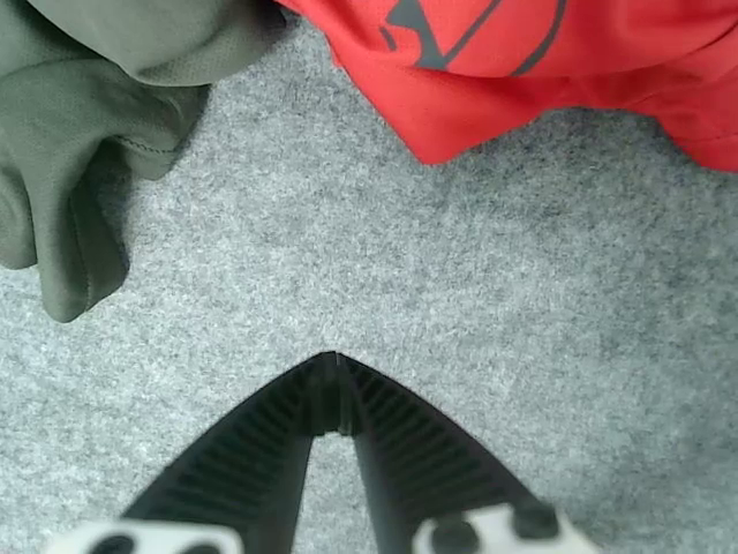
Prompt: In this picture, how far from the camera is the olive shirt located at 69,128?
Response: Roughly 16.1 cm.

Prompt: Compute the depth of the point at 685,498 in camera coordinates.
Response: Roughly 24.2 cm.

Prompt: how far away is the point at 73,389 from the camera in this shot
Response: Roughly 23.5 cm.

Prompt: camera to the point at 111,151 distance pls
Response: Roughly 19.8 cm.

Prompt: Guess how far the point at 615,454 is from the lens.
Response: Roughly 23.6 cm.

Prompt: Which of the point at 408,231 and the point at 487,514 is at the greater distance from the camera?
Response: The point at 408,231.

Prompt: How far does the point at 273,276 lie from the point of view of this shot?
Response: Roughly 21.7 cm.

